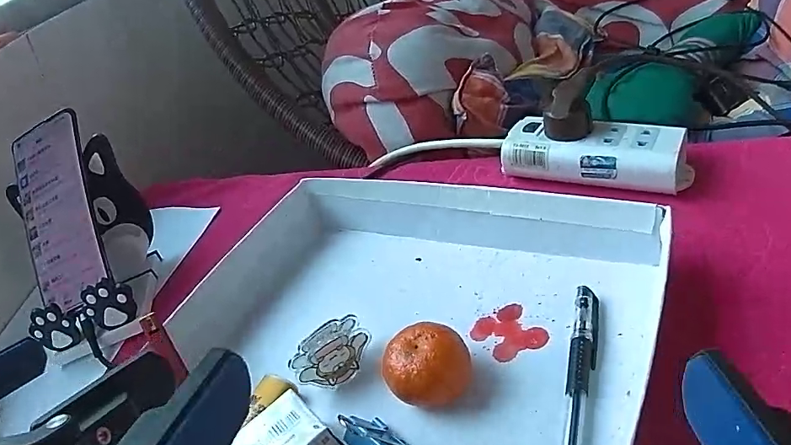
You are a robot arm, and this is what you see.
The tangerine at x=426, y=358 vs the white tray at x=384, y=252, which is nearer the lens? The tangerine.
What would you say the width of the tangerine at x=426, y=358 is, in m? 0.042 meters.
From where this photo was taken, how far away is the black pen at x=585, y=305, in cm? 25.8 centimeters.
